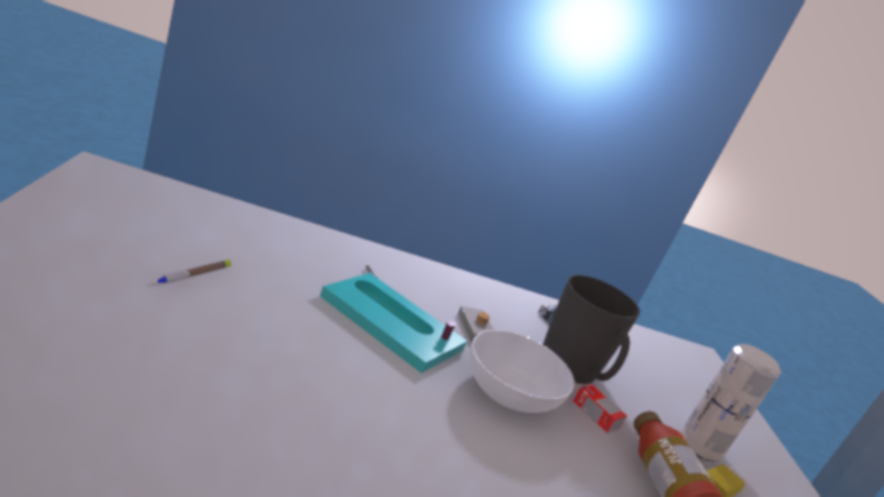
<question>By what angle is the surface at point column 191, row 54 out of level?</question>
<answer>About 90°.</answer>
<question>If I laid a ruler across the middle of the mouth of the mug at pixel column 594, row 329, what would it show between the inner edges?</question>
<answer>About 9 cm.</answer>
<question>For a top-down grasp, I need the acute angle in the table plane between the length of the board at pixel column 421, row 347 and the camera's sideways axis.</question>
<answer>About 36°.</answer>
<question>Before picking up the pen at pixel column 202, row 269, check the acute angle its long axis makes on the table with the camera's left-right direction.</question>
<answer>About 58°.</answer>
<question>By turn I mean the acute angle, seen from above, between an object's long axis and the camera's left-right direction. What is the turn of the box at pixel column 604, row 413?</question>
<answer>About 52°.</answer>
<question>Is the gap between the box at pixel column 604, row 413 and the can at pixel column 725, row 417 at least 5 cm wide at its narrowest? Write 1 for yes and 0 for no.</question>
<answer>1</answer>
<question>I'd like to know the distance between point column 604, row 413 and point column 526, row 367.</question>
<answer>About 10 cm.</answer>
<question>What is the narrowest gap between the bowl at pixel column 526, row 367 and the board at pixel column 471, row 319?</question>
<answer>About 4 cm.</answer>
